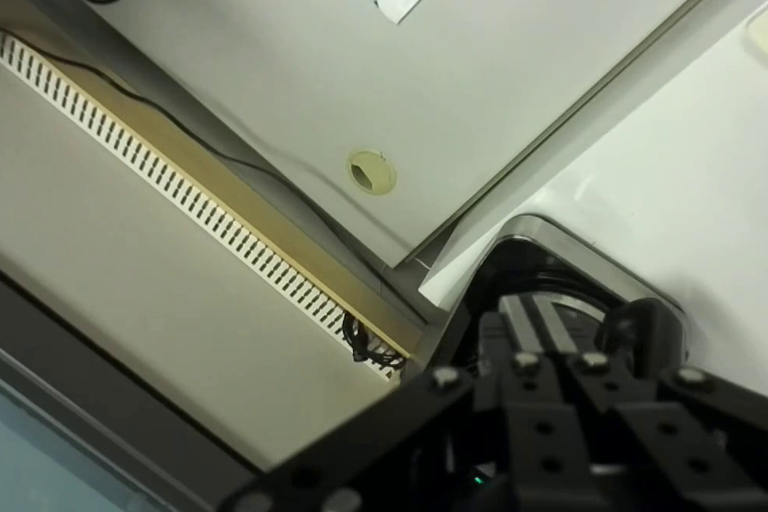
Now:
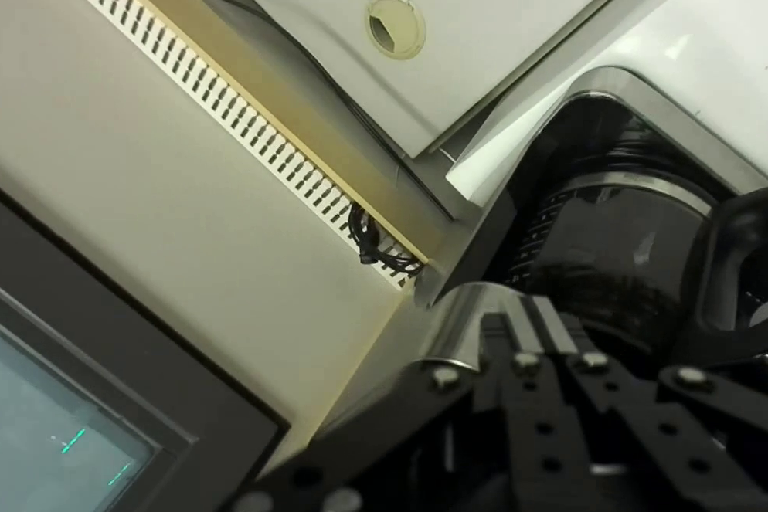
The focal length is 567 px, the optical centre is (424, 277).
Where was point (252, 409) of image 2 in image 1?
hidden
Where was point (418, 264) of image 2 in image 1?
[401, 359]
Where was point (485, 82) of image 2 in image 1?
[446, 209]
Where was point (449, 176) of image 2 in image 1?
[421, 289]
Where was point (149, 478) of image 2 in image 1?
out of view
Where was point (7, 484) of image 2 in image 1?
out of view
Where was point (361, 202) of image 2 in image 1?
[350, 310]
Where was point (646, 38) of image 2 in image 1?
[553, 192]
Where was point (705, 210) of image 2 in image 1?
[601, 317]
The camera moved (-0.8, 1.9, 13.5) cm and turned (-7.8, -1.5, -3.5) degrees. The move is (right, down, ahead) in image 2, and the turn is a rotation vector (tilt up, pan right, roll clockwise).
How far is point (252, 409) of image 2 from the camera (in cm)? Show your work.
In image 1: hidden, so can't triangulate
Depth by eye ≈ 48.0 cm
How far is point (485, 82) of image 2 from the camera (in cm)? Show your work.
In image 1: (446, 209)
Lens distortion: small
Corrected for the turn = (446, 209) rotated by (7.8, 1.5, 3.5) degrees = (468, 131)
Shift in y = 131 - 82 = 49 px
Pixels from centre = 131 - 277 = -146 px
Depth = (focal length × move down - pixels from centre × move ahead) / shift = (567 × 1.9 - (-146) × 13.5) / 49 = (1077.3 - (-1971)) / 49 = 3048.3 / 49 = 62.2 cm
